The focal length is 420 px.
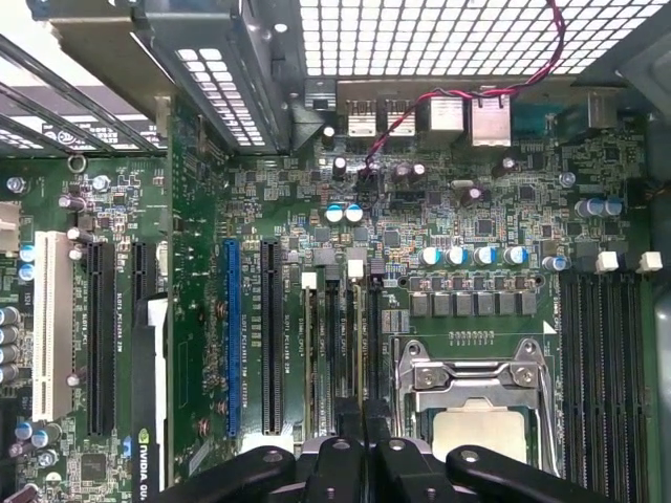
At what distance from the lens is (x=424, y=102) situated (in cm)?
18.2

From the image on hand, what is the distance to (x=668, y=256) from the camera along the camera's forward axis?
0.643 feet

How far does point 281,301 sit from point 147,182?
0.289ft

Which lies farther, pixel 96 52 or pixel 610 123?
pixel 610 123

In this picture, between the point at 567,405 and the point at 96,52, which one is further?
the point at 567,405

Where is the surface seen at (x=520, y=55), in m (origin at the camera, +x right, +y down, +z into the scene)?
(0.069, -0.075, 0.153)

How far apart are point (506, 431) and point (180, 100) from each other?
0.639ft

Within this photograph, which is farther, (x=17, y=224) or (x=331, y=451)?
(x=17, y=224)

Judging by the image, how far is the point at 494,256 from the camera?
0.20 metres

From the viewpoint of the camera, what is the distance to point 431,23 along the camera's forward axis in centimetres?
13.2

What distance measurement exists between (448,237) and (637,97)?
4.14 inches

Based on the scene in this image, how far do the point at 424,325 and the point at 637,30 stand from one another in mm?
139

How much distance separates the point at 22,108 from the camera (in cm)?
14.8

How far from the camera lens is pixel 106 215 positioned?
20.2 centimetres

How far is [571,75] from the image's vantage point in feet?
0.56

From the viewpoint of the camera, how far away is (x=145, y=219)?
20.2cm

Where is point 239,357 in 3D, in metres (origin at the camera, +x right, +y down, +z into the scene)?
(-0.045, 0.048, 0.199)

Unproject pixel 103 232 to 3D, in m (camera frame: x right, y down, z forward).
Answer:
(-0.113, -0.013, 0.201)

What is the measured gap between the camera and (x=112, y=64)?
4.45 inches

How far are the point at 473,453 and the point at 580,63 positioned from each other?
15.0 cm

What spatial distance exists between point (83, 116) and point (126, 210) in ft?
0.18
